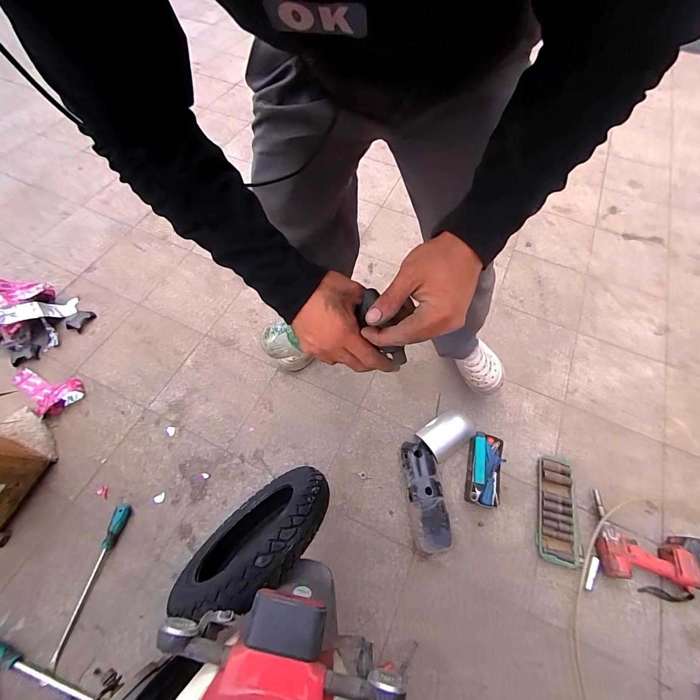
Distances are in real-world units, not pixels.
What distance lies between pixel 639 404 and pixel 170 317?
1.635 meters

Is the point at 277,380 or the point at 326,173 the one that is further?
the point at 277,380

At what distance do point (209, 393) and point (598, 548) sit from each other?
118.4cm

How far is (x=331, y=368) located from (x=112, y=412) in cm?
69.0

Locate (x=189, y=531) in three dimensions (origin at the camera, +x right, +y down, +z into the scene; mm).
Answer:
(-426, 481, 869)

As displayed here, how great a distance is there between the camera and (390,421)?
102.5 centimetres

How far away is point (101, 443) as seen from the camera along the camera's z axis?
0.964 m

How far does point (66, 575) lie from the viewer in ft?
2.692

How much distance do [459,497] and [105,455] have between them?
102.0 centimetres

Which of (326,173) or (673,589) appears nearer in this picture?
(326,173)

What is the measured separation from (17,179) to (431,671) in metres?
2.584

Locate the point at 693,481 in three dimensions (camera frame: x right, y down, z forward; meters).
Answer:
(1.002, 0.385, 0.958)

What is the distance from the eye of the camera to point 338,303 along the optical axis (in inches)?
13.97

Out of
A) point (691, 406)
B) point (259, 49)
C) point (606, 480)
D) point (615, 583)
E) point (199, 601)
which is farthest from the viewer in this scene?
point (691, 406)

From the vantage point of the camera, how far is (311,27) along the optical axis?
0.250 m

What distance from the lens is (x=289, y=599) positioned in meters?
0.423

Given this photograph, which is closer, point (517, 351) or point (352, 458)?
point (352, 458)

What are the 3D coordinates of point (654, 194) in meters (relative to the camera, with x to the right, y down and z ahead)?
(1.403, -0.715, 1.510)

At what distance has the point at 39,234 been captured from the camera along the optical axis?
4.602ft

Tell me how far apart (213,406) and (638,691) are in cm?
128.2

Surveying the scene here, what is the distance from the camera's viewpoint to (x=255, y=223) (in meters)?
0.365

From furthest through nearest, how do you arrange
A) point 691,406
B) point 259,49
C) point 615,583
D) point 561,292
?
point 561,292, point 691,406, point 615,583, point 259,49

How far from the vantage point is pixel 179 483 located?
0.924 metres
